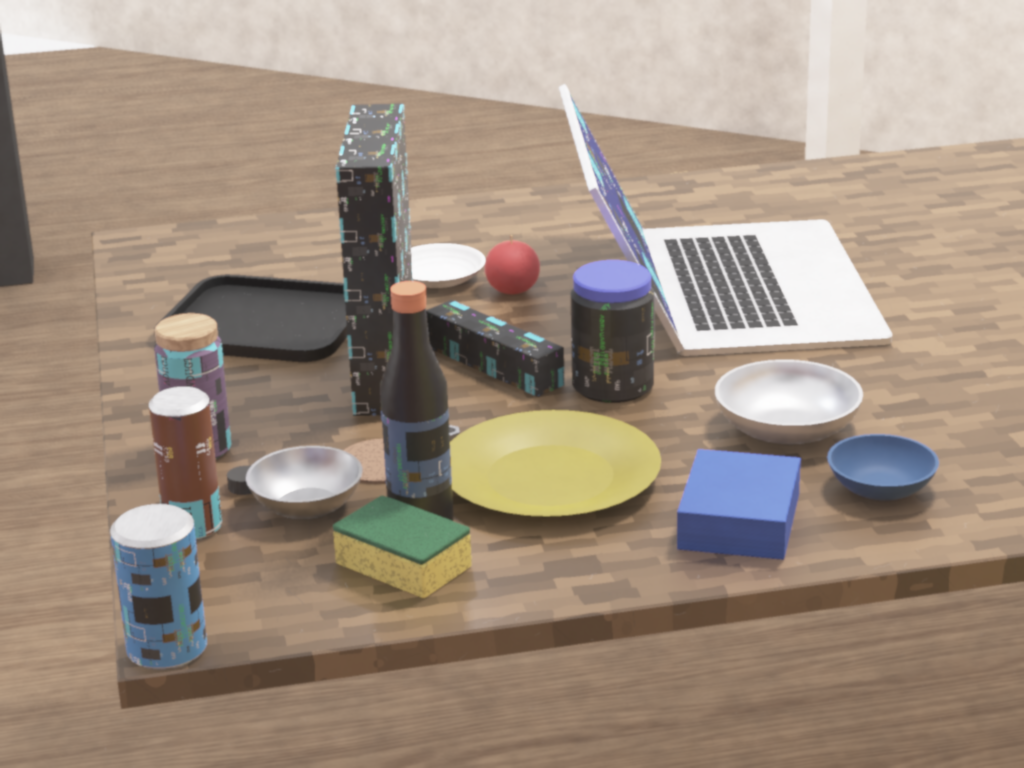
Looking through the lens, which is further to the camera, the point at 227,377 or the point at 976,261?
the point at 976,261

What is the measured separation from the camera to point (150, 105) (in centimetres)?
569.5

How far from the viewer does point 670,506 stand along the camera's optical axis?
1.86 metres

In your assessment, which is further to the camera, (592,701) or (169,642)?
(592,701)

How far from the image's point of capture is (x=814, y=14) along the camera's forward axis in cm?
378.1

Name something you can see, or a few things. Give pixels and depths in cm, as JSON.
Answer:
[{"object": "bowl", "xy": [304, 480], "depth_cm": 191.1}]

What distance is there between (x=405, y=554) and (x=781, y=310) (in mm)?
666

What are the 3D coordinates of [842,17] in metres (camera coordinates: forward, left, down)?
(3.698, -0.604, -0.670)

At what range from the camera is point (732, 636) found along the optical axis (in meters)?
3.20

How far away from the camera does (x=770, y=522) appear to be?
1.76 meters

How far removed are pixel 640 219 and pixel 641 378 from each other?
1.640 ft

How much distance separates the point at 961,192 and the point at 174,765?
4.524 feet

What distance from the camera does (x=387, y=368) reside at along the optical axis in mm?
1780

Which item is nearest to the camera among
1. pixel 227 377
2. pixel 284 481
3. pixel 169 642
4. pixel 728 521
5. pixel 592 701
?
pixel 169 642

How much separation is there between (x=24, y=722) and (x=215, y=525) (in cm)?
135.2

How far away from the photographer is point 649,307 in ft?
6.64

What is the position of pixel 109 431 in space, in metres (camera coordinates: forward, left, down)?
(2.032, 0.404, 0.048)

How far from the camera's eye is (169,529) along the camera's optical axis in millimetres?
1609
